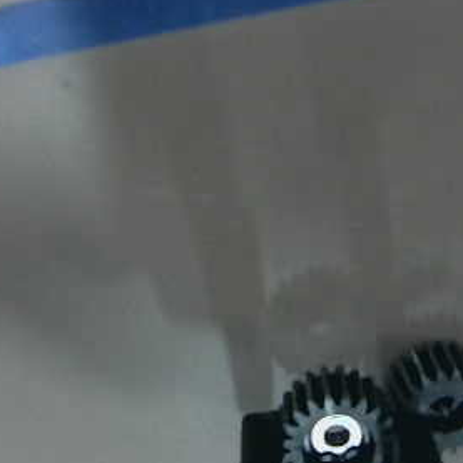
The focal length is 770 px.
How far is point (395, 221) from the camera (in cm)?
15.2
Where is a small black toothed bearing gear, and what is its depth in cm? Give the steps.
Pixel: (333, 410)
Endpoints: (284, 428), (388, 428)
Size in pixels = 388 - 284 = 104 px
Physical size ≈ 2.0 cm
Distance from the camera = focal length · physical size / size in pixels = 770 · 2.0 / 104 = 14.8 cm
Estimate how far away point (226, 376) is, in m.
0.162
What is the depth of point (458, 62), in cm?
14.1
